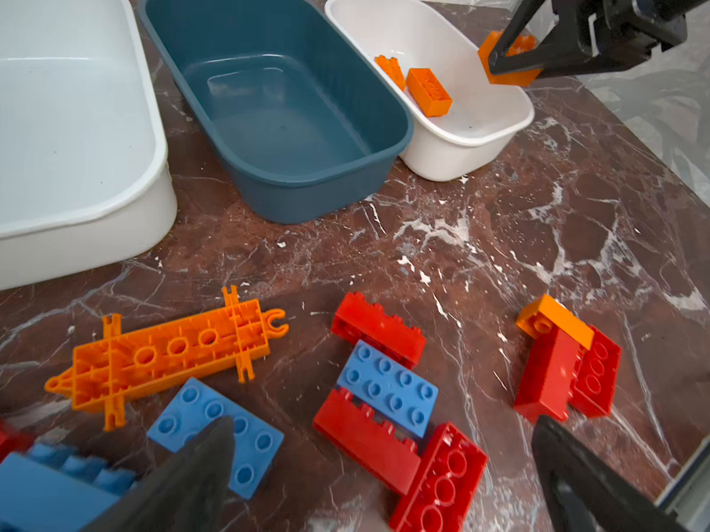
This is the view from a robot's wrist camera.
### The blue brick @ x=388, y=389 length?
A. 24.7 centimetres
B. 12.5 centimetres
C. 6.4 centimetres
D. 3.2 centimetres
C

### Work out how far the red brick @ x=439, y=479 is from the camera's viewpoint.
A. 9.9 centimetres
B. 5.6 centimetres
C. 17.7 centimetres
C

